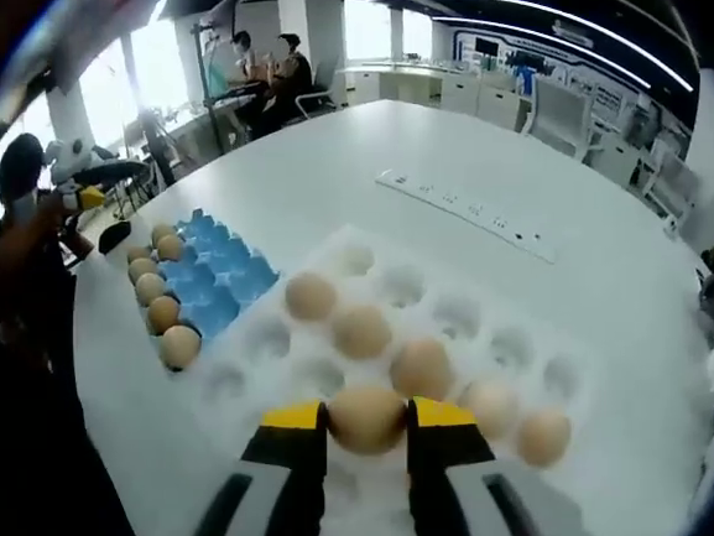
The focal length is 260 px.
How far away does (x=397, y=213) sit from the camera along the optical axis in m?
0.340

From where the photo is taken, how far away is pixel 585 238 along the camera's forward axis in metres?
0.294

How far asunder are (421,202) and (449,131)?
39.1cm

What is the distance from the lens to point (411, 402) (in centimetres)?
10.2

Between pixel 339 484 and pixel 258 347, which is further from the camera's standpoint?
pixel 258 347

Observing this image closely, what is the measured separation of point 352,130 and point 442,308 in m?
0.569

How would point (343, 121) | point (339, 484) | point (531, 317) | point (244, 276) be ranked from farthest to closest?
point (343, 121)
point (244, 276)
point (531, 317)
point (339, 484)

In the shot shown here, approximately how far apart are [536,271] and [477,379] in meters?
0.185

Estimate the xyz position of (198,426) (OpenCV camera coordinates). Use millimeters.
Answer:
(-120, 116, 140)

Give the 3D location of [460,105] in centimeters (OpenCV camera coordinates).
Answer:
(100.5, -162.5, 206.8)

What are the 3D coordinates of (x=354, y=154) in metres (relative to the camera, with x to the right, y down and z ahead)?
(-0.007, -0.230, 0.490)

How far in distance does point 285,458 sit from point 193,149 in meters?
2.816

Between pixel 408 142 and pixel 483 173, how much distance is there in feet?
0.626

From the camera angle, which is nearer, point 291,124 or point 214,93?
point 214,93

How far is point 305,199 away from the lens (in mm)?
379

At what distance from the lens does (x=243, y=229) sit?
34.2cm

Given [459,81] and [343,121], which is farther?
[459,81]

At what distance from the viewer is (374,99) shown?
268.0 centimetres

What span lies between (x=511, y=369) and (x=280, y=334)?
0.585 ft

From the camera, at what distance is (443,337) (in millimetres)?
180

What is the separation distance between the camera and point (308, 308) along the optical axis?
0.198 meters

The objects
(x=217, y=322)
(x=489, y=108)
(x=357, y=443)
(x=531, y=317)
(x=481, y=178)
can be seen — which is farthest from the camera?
(x=489, y=108)

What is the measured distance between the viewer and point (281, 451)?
0.215 ft
